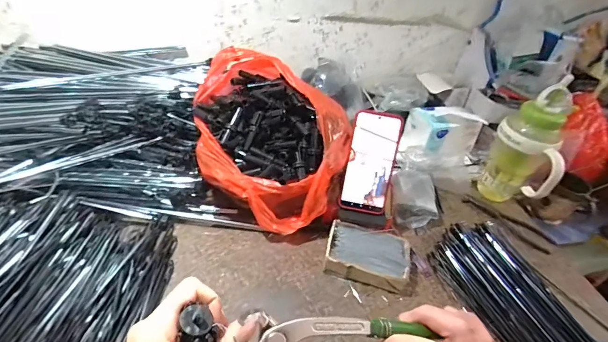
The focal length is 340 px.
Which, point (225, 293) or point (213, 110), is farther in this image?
point (213, 110)

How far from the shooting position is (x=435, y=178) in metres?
0.766

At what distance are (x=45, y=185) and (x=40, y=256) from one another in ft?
0.523

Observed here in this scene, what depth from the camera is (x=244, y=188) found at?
1.763ft

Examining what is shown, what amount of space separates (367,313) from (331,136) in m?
0.282

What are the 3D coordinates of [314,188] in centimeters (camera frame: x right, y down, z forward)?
(1.7, 2.7, 54.6)

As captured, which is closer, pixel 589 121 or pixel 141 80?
pixel 141 80

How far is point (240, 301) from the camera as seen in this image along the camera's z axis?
0.489 m

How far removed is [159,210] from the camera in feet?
1.863

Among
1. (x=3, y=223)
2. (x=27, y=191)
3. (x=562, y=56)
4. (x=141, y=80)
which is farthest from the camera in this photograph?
(x=562, y=56)

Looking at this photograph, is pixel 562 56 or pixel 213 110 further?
pixel 562 56

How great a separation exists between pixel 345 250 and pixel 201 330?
358 millimetres

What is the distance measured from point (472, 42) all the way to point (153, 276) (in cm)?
90.0

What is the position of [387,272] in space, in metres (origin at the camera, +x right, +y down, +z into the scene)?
(0.128, 0.155, 0.524)

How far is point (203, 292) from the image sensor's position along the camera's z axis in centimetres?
23.3

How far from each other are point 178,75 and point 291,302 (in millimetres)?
518

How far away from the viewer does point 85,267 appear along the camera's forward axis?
448mm

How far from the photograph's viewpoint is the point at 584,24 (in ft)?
3.251

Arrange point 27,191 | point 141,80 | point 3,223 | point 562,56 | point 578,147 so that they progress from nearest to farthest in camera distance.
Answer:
point 3,223 < point 27,191 < point 141,80 < point 578,147 < point 562,56

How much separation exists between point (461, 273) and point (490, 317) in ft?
0.239

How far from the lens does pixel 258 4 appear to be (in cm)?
73.6

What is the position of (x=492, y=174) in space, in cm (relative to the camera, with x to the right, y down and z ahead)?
(42.5, 0.7, 77.1)

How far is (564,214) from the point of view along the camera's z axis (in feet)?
2.470
